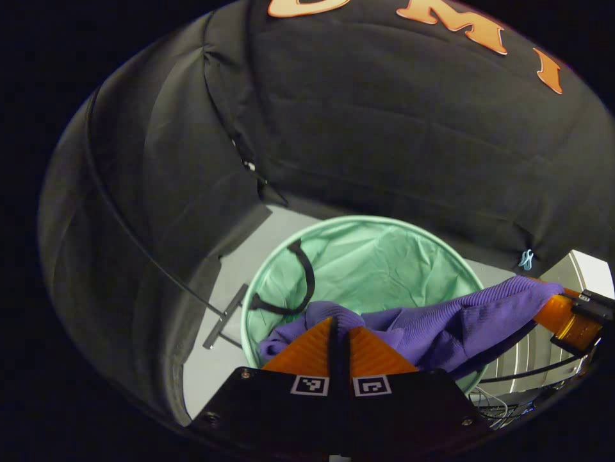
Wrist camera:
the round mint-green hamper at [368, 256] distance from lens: 0.365 m
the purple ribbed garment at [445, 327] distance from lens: 0.140 m
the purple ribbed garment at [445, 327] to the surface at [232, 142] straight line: 0.874 m
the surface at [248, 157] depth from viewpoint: 0.792 m
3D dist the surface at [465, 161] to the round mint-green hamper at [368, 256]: 0.511 m
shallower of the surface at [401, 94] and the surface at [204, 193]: the surface at [401, 94]
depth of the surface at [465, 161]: 0.478 m
